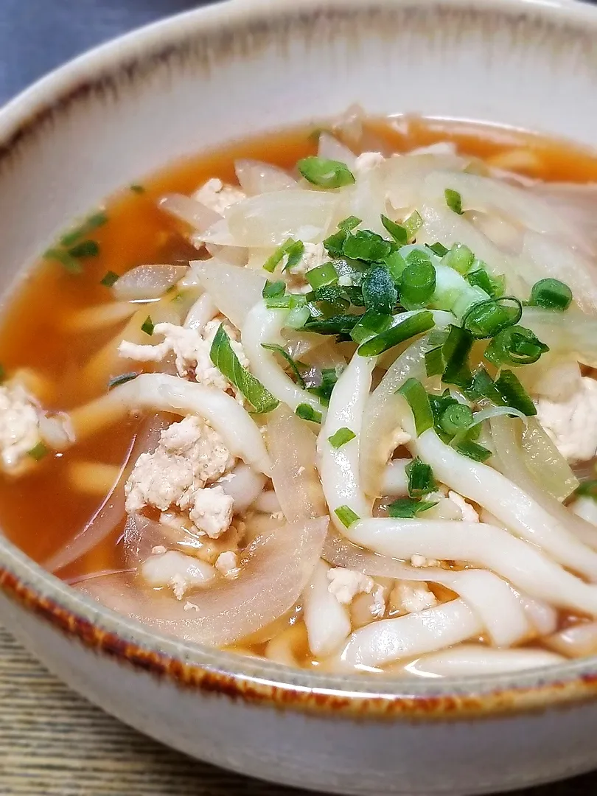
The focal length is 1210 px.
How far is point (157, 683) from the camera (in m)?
0.214
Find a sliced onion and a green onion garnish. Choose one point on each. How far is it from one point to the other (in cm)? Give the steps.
Sliced onion: pixel (226, 599), depth ≈ 26.2 cm
Green onion garnish: pixel (239, 374), depth ≈ 28.3 cm
Difference in the image plane ≈ 4.9 cm
Depth difference = 28.3 - 26.2 = 2.1 cm
Straight-line distance = √(difference in the image plane² + depth difference²) = √(4.9² + 2.1²) = 5.3 cm
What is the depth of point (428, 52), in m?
0.376
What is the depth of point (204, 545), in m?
0.277
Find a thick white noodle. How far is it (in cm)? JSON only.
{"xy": [182, 405], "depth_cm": 29.0}
